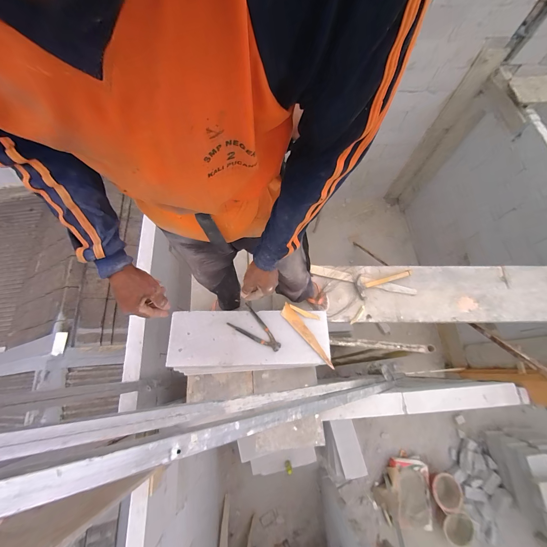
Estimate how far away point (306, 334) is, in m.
0.94
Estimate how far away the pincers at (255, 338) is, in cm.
94.4
